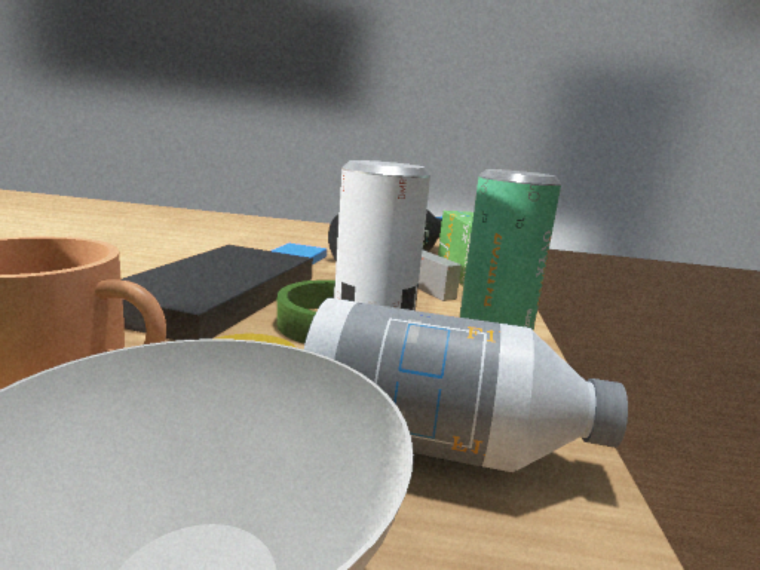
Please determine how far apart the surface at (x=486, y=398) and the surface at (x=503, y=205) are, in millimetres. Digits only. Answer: 143
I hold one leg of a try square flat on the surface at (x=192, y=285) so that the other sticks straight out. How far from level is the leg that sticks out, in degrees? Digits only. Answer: 90
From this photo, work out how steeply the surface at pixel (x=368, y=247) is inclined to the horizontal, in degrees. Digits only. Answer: 90
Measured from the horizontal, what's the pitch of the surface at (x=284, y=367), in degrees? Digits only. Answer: 72
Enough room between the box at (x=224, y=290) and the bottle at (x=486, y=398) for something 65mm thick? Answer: Yes
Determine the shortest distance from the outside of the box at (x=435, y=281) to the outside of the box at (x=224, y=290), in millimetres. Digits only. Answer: 99
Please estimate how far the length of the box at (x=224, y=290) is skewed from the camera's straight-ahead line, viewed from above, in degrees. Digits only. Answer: 16
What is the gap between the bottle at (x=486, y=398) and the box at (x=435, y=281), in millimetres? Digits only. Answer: 201
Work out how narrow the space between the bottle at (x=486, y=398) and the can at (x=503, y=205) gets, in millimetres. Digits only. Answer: 59
